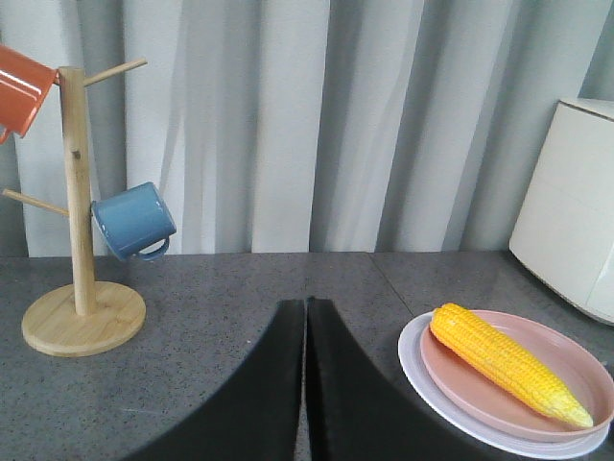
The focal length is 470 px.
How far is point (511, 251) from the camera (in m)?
0.883
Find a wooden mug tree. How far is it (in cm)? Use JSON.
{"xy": [80, 289], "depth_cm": 53.7}
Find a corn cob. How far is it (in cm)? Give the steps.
Pixel: (506, 363)
Edge pixels: (500, 386), (526, 350)
Apparent span = √((526 - 500)² + (386 - 350)²) = 44 px
Real span ≈ 4.8 cm
Depth = focal length × real span / apparent span = 470 × 4.8 / 44 = 51.3 cm
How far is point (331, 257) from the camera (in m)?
0.775
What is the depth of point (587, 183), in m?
0.703
